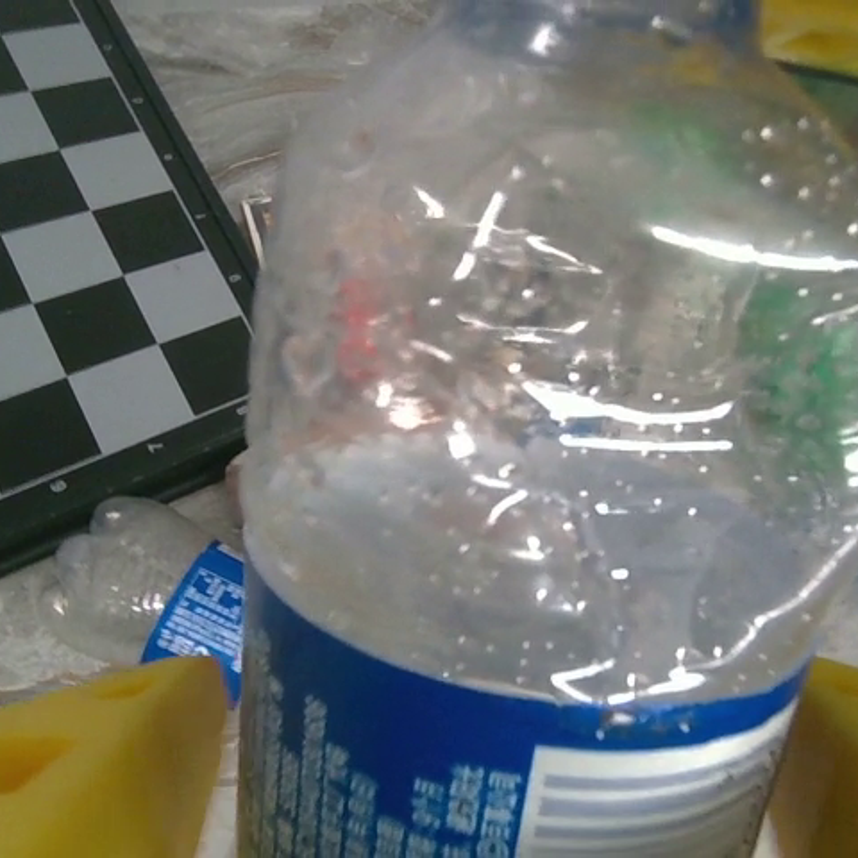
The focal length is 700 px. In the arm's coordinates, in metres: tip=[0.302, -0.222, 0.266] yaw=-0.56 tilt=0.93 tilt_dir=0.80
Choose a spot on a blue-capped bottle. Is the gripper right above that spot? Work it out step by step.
Blue-capped bottle: at (567, 581)
Where the gripper would land: (481, 693)
Error right in the picture ≈ -0.001 m
Error up in the picture ≈ 0.006 m
Picture right, in the arm's axes = (cos(yaw), sin(yaw)) = (cos(-0.56), sin(-0.56)) = (0.847, -0.531)
Picture up, in the arm's axes = (-sin(yaw), cos(yaw)) = (0.531, 0.847)
Move = error right · picture right + error up · picture up = -0.001 · (0.847, -0.531) + 0.006 · (0.531, 0.847) = (0.002, 0.006) m
Target = tip + move = (0.302, -0.222) + (0.002, 0.006) = (0.304, -0.216) m
Distance to move = √(0.002² + 0.006²) = 0.006 m
Lined up (within 0.02 m)? 0.006 < 0.02, so yes
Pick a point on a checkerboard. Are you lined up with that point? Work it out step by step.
Checkerboard: at (72, 267)
Where the gripper would land: (481, 693)
Error right in the picture ≈ -0.140 m
Error up in the picture ≈ 0.198 m
Picture right, in the arm's axes = (cos(yaw), sin(yaw)) = (cos(-0.56), sin(-0.56)) = (0.847, -0.531)
Picture up, in the arm's axes = (-sin(yaw), cos(yaw)) = (0.531, 0.847)
Move = error right · picture right + error up · picture up = -0.140 · (0.847, -0.531) + 0.198 · (0.531, 0.847) = (-0.013, 0.242) m
Target = tip + move = (0.302, -0.222) + (-0.013, 0.242) = (0.289, 0.020) m
Distance to move = √((-0.013)² + 0.242²) = 0.242 m
Lined up (within 0.02 m)? 0.242 ≥ 0.02, so no
